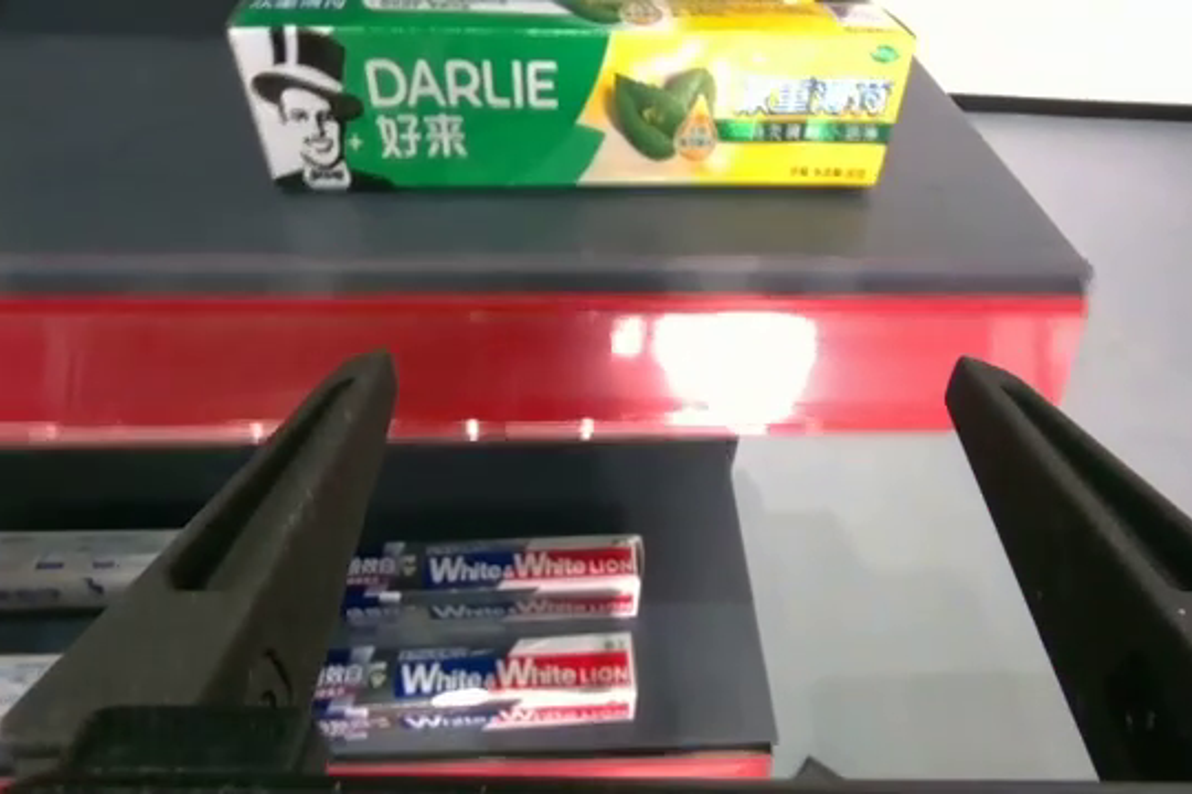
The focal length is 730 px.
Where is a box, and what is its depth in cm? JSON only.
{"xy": [411, 91], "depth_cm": 20.6}
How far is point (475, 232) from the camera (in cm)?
21.2
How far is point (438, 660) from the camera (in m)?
0.491
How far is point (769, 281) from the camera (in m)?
0.208
